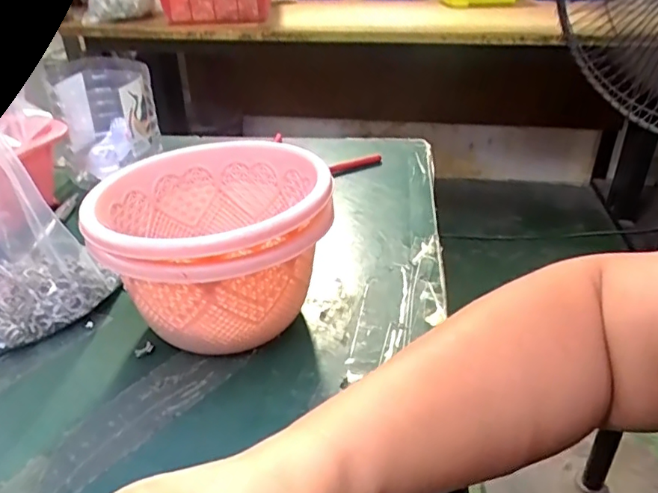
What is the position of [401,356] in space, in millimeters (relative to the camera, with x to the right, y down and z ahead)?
(34, 52, 256)

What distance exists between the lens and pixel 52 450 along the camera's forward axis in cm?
29.0

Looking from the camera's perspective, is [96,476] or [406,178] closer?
[96,476]

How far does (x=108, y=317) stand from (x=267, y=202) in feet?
0.457

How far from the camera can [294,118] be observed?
2.137 m

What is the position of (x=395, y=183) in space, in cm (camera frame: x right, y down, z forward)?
(6.9, -6.5, 56.3)

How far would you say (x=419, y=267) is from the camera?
0.427m

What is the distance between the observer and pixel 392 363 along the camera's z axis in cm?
25.0

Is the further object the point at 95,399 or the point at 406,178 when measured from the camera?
the point at 406,178

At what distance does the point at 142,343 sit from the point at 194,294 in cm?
8.2

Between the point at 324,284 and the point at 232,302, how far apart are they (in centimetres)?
11.5

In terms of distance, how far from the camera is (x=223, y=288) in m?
0.300

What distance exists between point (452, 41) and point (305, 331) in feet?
3.395

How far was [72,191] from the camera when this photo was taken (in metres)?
0.557

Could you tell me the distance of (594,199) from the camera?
215.5cm

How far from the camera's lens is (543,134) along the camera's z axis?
6.966 feet

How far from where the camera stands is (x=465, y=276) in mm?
1681

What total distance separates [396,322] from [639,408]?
152mm

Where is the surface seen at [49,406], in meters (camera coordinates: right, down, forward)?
(-0.164, 0.094, 0.318)

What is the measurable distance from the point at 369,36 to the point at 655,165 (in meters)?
1.501

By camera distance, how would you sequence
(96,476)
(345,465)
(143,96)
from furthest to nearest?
(143,96)
(96,476)
(345,465)

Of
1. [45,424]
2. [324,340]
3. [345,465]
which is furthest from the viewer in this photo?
[324,340]

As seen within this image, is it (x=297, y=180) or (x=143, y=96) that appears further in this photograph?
(x=143, y=96)
